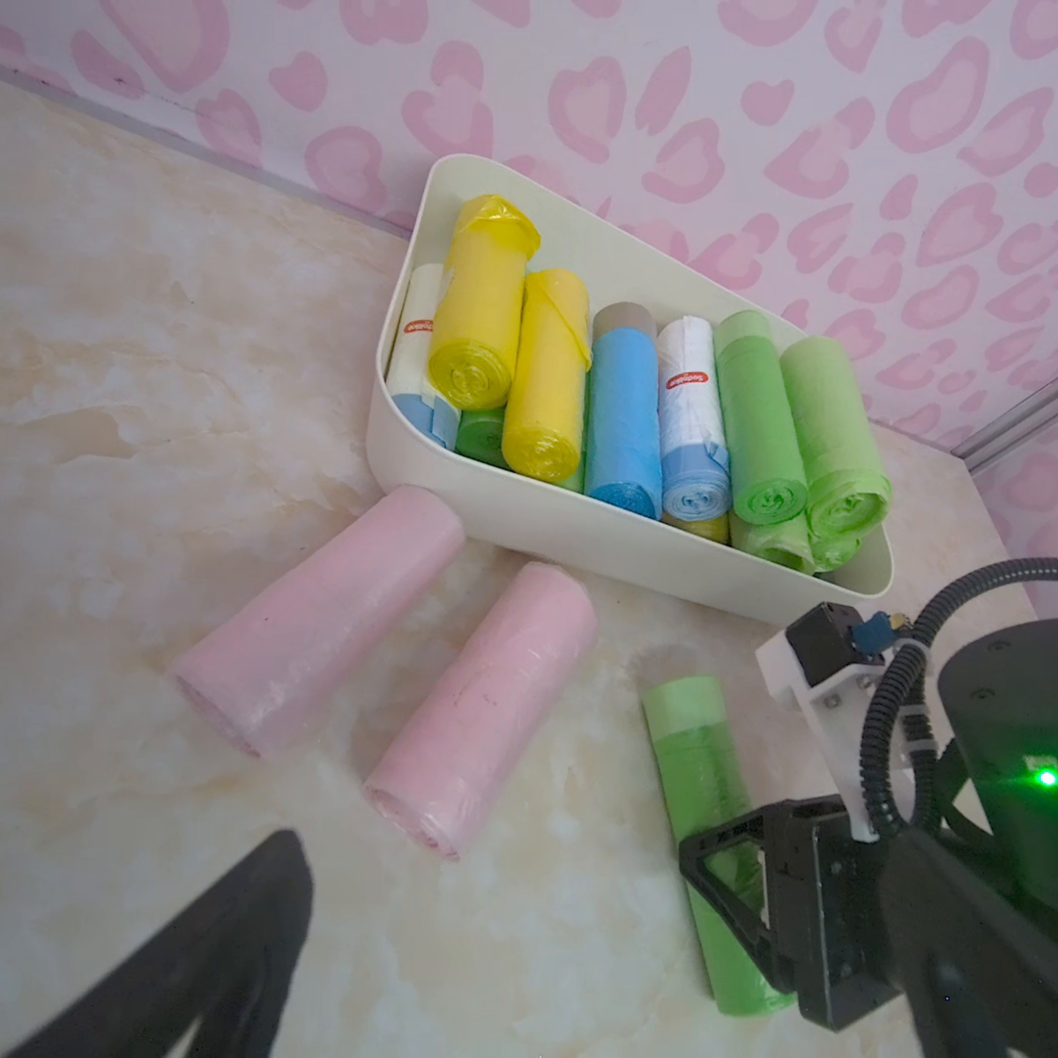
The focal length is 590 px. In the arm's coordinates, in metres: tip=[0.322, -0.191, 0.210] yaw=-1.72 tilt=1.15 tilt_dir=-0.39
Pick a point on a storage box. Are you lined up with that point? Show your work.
Storage box: at (593, 540)
Going straight down, the gripper lands at: (357, 932)
Offset right in the image ≈ 0.080 m
Offset up in the image ≈ 0.174 m
Image right, in the arm's axes = (cos(yaw), sin(yaw)) = (cos(-1.72), sin(-1.72)) = (-0.149, -0.989)
Image up, in the arm's axes = (-sin(yaw), cos(yaw)) = (0.989, -0.149)
Move = offset right · image right + offset up · image up = 0.080 · (-0.149, -0.989) + 0.174 · (0.989, -0.149) = (0.160, -0.105) m
New position = tip + move = (0.322, -0.191) + (0.160, -0.105) = (0.482, -0.296) m
Distance to move = √(0.160² + (-0.105)²) = 0.191 m
Lined up (within 0.02 m)? 0.191 ≥ 0.02, so no
